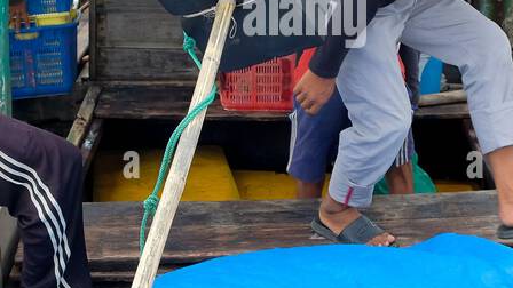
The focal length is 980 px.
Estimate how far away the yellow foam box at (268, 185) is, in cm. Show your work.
Endpoints: (236, 185), (295, 185)
Physical size ≈ 36.5 cm
Size in the image = 295 - 236 = 59 px
Depth = focal length * physical size / size in the image = 980 * 36.5 / 59 = 606.3 cm
